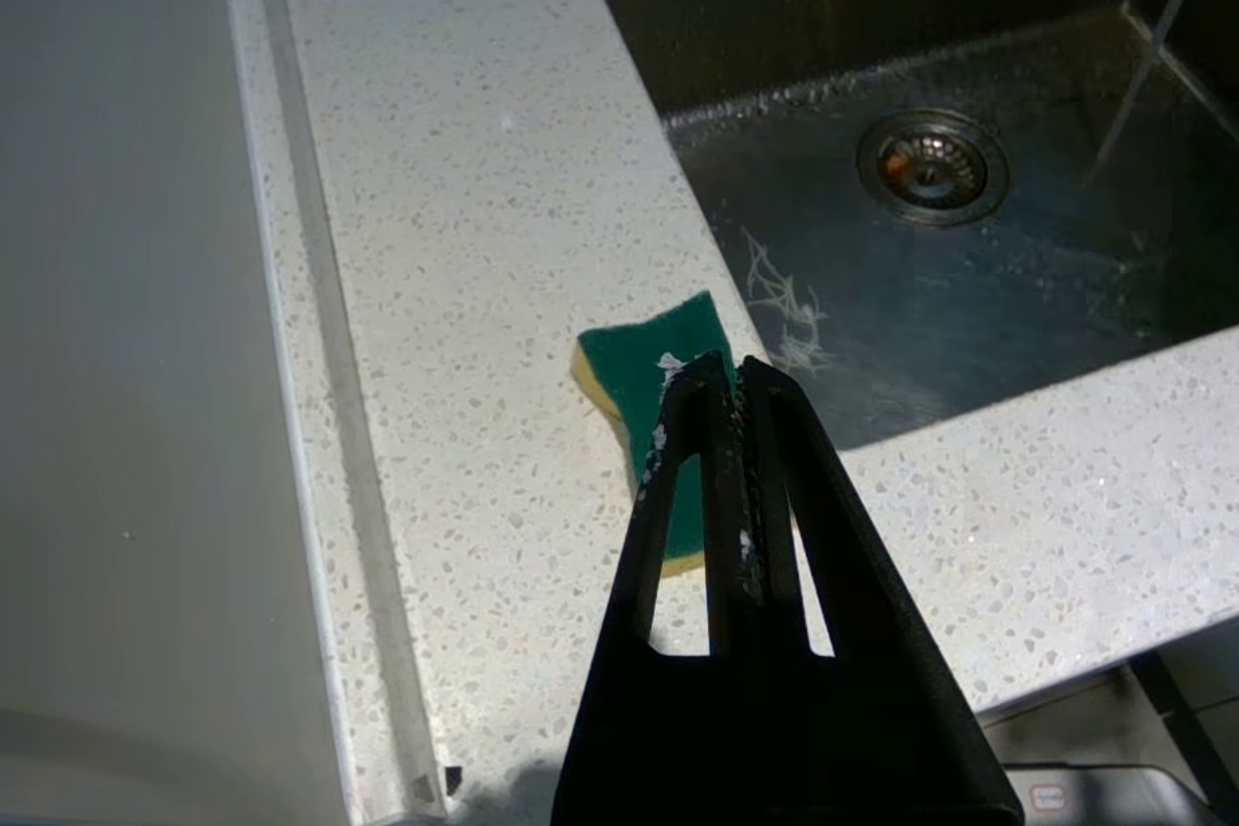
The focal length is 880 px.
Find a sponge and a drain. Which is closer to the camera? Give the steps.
Sponge: at (630, 357), depth ≈ 31.7 cm
Drain: at (933, 166), depth ≈ 65.5 cm
Compare the depths: 31.7 < 65.5
Answer: sponge
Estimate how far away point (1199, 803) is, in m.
0.858
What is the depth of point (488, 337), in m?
0.338
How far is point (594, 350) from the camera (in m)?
0.320
